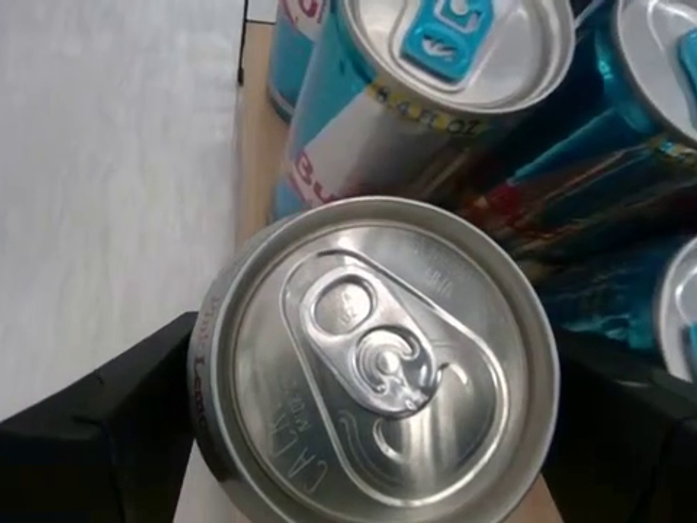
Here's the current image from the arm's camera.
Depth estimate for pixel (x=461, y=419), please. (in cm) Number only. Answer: 7.5
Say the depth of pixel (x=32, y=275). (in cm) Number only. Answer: 22.6
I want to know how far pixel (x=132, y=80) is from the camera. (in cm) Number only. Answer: 27.0
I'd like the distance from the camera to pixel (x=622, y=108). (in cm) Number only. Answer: 11.2
